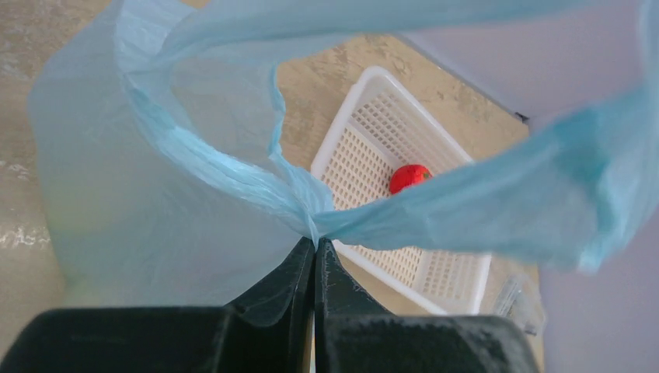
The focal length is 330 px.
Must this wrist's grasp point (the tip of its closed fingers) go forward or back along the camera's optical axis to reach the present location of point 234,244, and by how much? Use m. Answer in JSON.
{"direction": "forward", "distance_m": 0.225}

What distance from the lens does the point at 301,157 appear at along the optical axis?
49.1cm

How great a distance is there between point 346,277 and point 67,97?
379 millimetres

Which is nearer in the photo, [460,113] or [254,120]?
[254,120]

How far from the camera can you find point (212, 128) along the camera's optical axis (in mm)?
384

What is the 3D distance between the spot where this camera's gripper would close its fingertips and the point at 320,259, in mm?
36

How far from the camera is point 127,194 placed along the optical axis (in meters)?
0.343

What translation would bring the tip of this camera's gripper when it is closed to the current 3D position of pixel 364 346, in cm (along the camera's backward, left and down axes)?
(11.8, -1.1, -1.0)

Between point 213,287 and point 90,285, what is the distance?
114mm

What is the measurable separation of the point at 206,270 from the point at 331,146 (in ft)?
0.645

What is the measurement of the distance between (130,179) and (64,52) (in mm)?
147

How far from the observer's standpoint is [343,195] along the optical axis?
0.518 m

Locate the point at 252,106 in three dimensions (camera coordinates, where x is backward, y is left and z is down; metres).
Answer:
(-0.413, 0.102, -0.103)

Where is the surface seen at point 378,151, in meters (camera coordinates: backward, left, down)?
(-0.575, -0.074, -0.065)

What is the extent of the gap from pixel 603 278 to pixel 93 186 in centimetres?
97.8

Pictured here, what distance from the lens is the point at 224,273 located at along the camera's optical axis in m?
0.368

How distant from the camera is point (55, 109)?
326 mm

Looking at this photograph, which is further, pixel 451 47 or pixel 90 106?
pixel 451 47

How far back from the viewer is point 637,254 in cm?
71.8

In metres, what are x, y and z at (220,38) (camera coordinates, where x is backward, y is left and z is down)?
(-0.390, 0.135, -0.178)

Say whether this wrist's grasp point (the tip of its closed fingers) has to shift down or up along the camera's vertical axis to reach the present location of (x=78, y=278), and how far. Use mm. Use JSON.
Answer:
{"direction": "down", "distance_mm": 62}

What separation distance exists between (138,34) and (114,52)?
0.035 meters

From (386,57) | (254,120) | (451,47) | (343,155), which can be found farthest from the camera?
(451,47)

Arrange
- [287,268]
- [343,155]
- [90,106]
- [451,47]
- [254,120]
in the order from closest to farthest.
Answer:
[287,268] < [90,106] < [254,120] < [343,155] < [451,47]

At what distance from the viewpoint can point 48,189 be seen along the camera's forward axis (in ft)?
1.033

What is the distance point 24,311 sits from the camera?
29.4 centimetres

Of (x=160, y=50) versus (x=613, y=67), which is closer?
(x=160, y=50)
